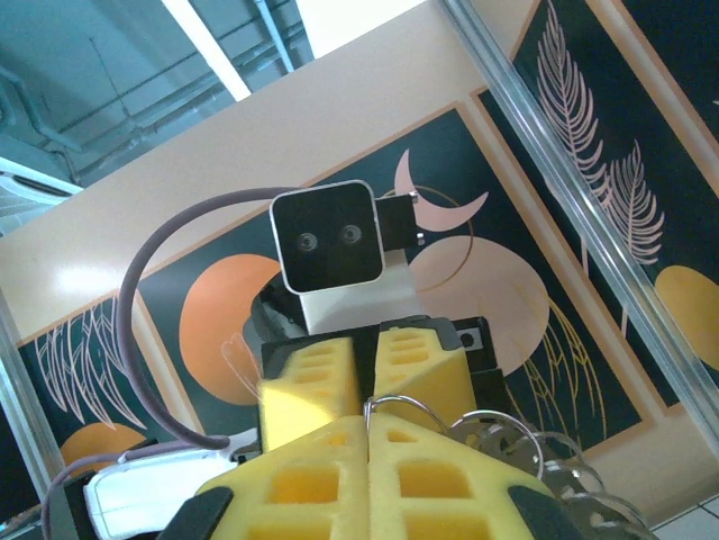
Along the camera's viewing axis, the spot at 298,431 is 11.0 centimetres out.
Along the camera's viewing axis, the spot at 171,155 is 80.9 centimetres out.
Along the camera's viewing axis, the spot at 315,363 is 14.1 centimetres out.
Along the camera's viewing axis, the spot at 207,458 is 32.5 centimetres out.
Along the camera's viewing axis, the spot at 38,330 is 80.9 centimetres out.
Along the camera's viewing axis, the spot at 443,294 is 75.9 centimetres out.
